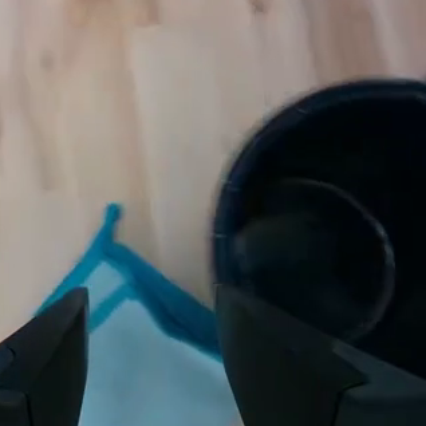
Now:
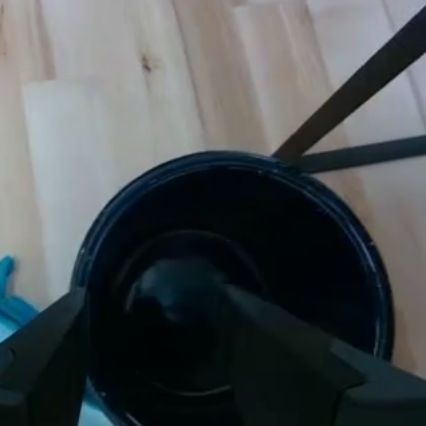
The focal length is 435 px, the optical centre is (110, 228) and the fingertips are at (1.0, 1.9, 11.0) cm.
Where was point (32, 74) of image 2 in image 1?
[137, 19]
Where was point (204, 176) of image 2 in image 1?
[356, 106]
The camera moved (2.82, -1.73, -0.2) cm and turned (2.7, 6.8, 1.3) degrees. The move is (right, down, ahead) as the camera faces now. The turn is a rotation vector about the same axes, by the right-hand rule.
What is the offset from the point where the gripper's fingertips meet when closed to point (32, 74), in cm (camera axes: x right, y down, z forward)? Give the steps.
Match in image 1: (137, 19)
Lens distortion: small
Without the rotation = (137, 19) rotated by (-2.7, -6.8, -1.3) degrees = (81, 44)
Shift in x = 81 - 32 = 49 px
Pixels from centre = 81 - 110 = -29 px
Depth = (focal length · move right - pixels from centre · move ahead) / shift = (435 · 2.82 - (-29) · (-0.2)) / 49 = (1226.7 - 5.8) / 49 = 1220.9 / 49 = 24.9 cm
Right of the camera = (x - centre x) · depth / focal length = (32 - 110) · 24.9 / 435 = -4.5 cm
Down from the camera = (y - centre y) · depth / focal length = (74 - 228) · 24.9 / 435 = -8.8 cm
From the fingertips = (right, down, depth) - fingertips = (-4.5, -8.8, 24.9) - (1.0, 1.9, 11.0) = (-5.5, -10.7, 13.9) cm
Between the fingers? no
